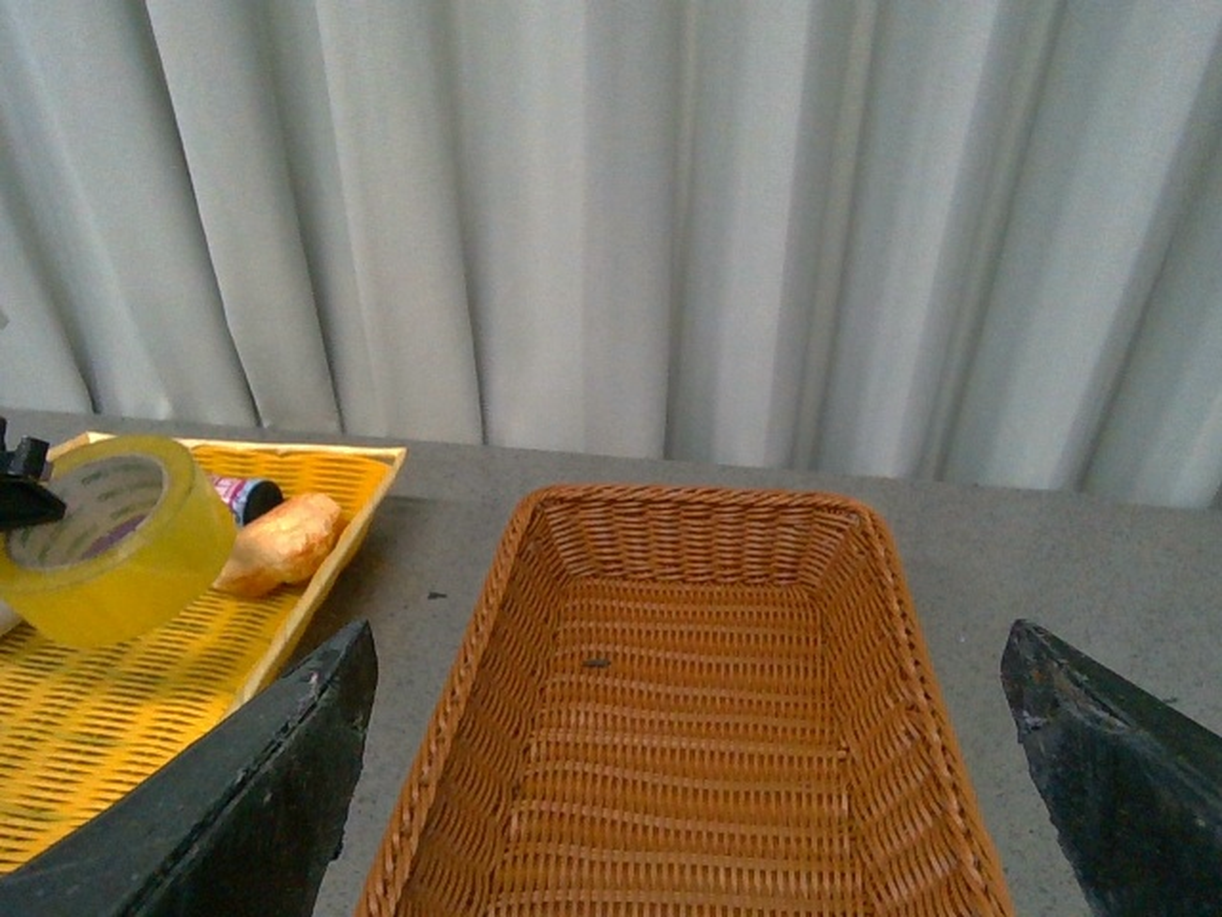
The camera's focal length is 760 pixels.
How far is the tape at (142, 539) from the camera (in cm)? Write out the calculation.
True size ≈ 11.3 cm
Edge pixels: (56, 639), (182, 447)
Size in pixels = √((182 − 56)² + (639 − 447)²) = 230 px
Distance = focal length × true size / size in pixels = 760 × 11.3 / 230 = 37.3 cm
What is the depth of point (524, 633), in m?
0.450
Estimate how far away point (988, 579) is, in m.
0.547
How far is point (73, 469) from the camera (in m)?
0.411
